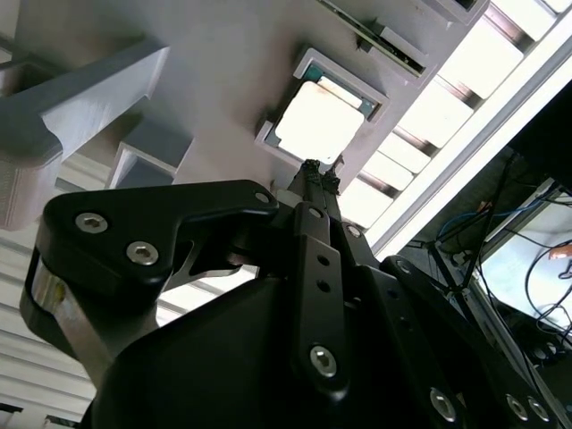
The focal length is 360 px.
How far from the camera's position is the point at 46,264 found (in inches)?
2.91

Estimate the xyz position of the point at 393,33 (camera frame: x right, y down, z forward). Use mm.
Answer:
(56, -92, 180)

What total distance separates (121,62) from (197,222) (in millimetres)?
107

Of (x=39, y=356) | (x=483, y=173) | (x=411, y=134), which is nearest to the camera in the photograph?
(x=411, y=134)

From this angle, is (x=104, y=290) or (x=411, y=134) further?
(x=411, y=134)

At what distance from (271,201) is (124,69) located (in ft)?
0.312

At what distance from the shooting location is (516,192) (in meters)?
1.206

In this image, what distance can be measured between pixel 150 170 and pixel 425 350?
211mm

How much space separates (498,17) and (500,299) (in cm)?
144.1

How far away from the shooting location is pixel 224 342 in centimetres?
6.7

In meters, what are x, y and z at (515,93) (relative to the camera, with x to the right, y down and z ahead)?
(0.147, -0.076, 0.223)

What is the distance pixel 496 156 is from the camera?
1.185m

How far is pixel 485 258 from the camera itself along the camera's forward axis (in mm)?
1240

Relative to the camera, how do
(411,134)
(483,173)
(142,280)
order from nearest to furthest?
(142,280) → (411,134) → (483,173)

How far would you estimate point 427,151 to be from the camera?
0.812 ft

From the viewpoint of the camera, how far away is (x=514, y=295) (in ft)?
4.430

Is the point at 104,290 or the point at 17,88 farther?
the point at 17,88

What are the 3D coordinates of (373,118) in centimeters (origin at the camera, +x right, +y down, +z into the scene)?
(5.3, -5.6, 21.2)

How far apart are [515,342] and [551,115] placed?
659 millimetres

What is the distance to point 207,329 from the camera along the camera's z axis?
68 mm

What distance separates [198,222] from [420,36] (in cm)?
17.6

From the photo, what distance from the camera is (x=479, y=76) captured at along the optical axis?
21.8 centimetres

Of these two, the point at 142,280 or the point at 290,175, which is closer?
the point at 142,280
